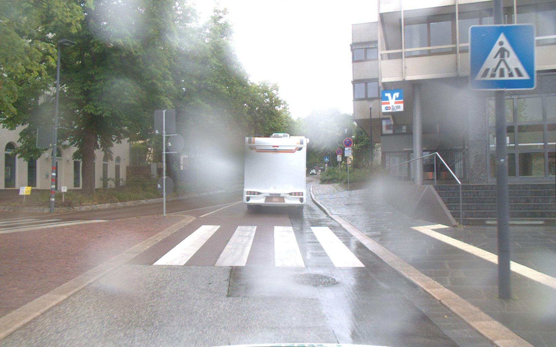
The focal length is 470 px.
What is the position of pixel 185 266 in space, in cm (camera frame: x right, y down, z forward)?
(-155, 146, 746)

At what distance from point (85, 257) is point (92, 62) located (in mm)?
14192

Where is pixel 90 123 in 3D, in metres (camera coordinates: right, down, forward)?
(-9.02, -2.13, 21.98)

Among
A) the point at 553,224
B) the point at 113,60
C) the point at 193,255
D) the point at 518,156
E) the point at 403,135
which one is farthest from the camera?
the point at 403,135

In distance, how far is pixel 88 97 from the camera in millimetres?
20991

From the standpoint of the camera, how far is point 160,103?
866 inches

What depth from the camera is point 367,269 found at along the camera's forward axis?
736cm

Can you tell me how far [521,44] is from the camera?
5.50m

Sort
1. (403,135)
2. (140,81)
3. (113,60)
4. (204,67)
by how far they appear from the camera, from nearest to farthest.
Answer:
(113,60) < (140,81) < (204,67) < (403,135)

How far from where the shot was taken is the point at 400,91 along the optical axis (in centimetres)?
2288

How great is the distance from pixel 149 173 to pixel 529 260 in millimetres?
34753

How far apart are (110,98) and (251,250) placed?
13.4 metres

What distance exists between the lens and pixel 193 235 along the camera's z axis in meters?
10.9

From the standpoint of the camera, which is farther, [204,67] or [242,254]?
[204,67]

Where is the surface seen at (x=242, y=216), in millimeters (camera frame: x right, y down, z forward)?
(-1370, 1515, 16142)

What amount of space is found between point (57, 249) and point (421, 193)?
10110 mm

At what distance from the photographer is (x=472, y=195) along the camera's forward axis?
1288 centimetres

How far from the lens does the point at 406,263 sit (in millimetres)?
7668

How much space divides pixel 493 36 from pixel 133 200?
19.6 m

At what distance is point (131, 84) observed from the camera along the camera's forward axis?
66.8 ft

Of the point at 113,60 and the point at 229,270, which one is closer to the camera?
the point at 229,270

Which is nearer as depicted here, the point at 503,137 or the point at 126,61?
the point at 503,137

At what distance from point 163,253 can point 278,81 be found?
50647 millimetres
